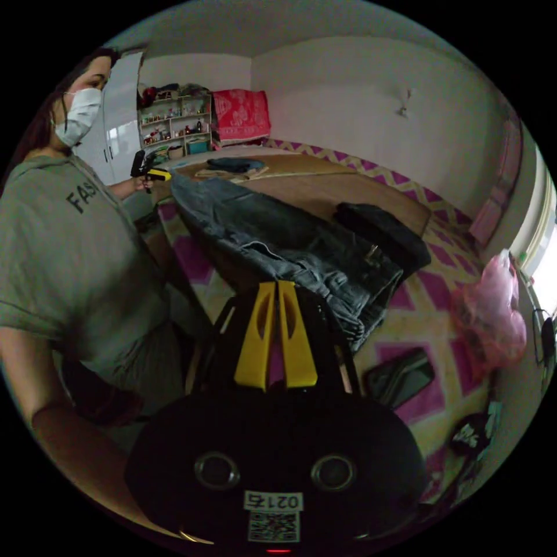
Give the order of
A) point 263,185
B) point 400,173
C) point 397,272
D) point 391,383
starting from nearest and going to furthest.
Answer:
point 391,383, point 397,272, point 263,185, point 400,173

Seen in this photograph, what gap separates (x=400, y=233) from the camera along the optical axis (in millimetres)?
524

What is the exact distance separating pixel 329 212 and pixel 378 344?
2.102 feet

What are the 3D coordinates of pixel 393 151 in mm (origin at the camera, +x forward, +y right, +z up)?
(1210, 1242, 1420)

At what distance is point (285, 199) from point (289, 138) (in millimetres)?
2197

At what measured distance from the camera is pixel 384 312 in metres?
0.375

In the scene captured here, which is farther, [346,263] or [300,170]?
[300,170]

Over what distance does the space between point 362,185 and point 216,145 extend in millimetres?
2413

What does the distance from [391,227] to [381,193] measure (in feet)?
3.046

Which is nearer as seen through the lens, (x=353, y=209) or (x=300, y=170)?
(x=353, y=209)

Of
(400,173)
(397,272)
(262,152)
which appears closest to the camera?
(397,272)

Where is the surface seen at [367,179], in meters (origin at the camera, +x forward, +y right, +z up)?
(1.433, 0.936, 1.092)

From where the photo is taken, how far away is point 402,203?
109.0 cm

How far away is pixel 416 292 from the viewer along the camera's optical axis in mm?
474

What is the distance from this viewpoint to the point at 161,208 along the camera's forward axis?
64.3cm

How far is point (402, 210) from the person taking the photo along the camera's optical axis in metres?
0.972

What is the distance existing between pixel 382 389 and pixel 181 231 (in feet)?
2.534

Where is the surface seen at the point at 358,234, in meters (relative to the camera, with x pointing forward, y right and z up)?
(0.558, 0.290, 0.173)

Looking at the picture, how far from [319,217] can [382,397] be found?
0.693m

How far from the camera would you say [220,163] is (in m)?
0.931

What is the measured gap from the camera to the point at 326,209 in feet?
2.549

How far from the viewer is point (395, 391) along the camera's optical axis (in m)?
0.272

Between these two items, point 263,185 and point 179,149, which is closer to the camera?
point 263,185
